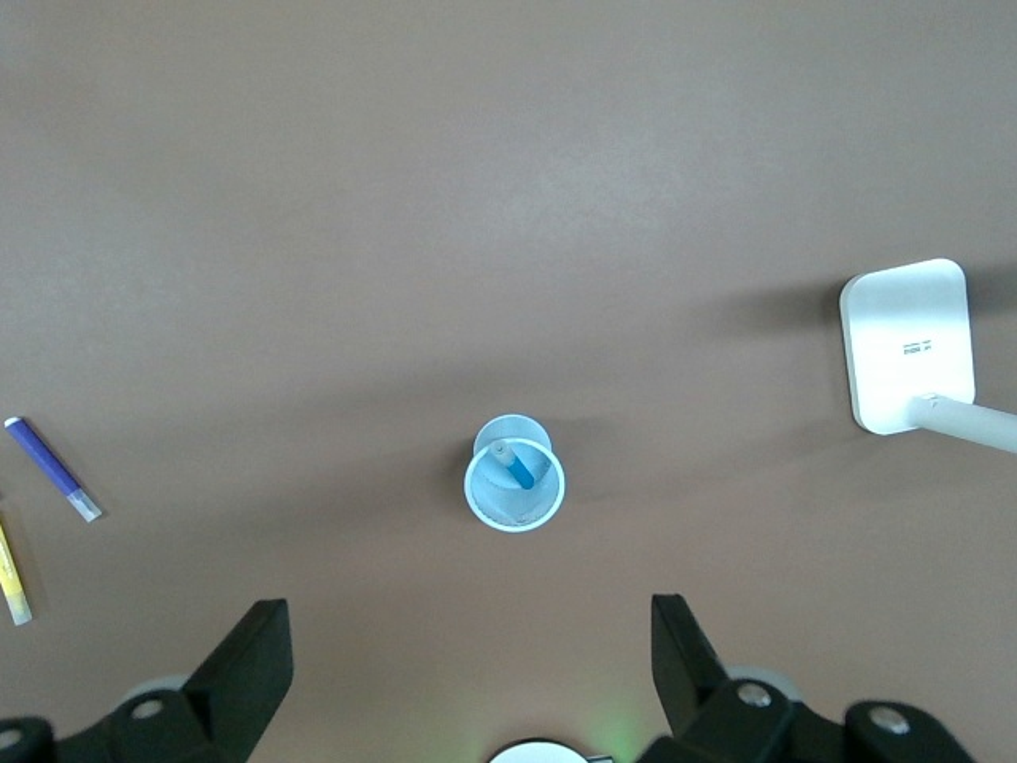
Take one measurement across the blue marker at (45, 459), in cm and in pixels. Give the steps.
Real size ≈ 13.2 cm
Edge pixels: (11, 419), (95, 518)
Apparent size = √((95 - 11)² + (518 - 419)²) = 130 px
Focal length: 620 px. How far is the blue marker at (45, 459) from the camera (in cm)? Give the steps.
Depth = focal length × real size / apparent size = 620 × 13.2 / 130 = 63.0 cm
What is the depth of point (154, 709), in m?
0.10
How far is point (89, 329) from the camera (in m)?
0.62
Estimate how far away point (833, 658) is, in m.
0.69
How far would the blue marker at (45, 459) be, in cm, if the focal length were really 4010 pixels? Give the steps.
Depth = focal length × real size / apparent size = 4010 × 13.2 / 130 = 407.2 cm
